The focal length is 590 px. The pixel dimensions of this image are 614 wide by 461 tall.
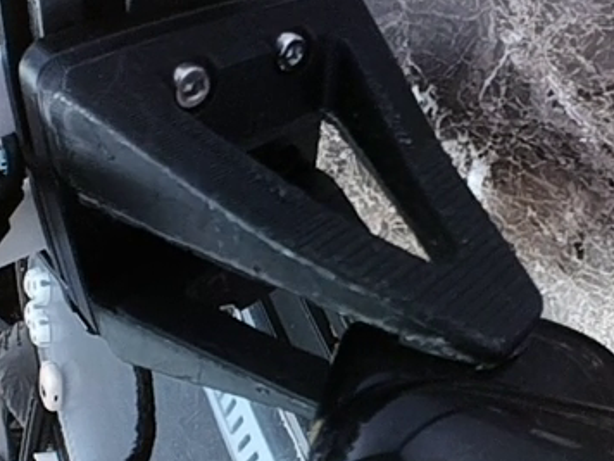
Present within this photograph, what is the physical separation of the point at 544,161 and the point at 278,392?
117mm

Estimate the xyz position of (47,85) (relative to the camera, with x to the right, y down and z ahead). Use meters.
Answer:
(-0.040, -0.022, 0.083)

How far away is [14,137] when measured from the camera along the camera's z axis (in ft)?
0.378

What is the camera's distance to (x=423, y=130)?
0.098 metres

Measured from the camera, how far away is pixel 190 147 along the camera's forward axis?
8.3 cm

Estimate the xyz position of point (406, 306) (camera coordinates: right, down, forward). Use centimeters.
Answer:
(1.3, 1.0, 7.6)

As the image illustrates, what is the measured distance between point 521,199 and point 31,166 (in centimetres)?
14.1

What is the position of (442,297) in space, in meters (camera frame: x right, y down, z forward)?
(0.018, 0.009, 0.077)

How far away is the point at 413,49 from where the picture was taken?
8.66 inches

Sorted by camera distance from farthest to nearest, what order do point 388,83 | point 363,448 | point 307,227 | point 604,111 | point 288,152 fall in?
point 604,111 > point 288,152 > point 388,83 > point 307,227 > point 363,448

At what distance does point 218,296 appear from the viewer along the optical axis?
0.126 meters

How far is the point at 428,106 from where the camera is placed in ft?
0.698

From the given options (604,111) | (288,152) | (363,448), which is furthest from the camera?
(604,111)

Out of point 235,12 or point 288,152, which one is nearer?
point 235,12

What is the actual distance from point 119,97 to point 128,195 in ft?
0.049

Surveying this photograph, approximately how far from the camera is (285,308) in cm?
27.9

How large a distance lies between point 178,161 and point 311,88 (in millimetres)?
38

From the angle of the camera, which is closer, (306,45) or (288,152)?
(306,45)

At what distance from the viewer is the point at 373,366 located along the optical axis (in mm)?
80

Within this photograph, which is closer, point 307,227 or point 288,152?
point 307,227

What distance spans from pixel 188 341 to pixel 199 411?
10.05 inches

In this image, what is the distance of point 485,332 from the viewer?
75 mm
